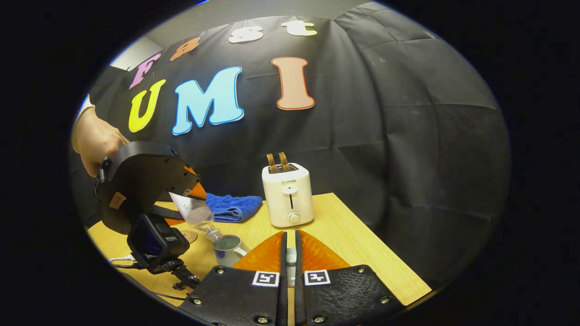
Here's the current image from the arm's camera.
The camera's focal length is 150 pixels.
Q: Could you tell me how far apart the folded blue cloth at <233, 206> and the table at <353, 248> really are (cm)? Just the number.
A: 37.7
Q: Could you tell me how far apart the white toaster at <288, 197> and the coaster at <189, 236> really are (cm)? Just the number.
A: 31.4
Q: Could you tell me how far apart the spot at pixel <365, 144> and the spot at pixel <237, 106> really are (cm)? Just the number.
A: 53.1
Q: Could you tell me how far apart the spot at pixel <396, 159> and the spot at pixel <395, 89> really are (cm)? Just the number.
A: 29.6
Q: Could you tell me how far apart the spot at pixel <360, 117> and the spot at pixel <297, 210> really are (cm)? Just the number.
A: 46.4
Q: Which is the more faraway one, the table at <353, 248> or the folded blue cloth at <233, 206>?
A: folded blue cloth
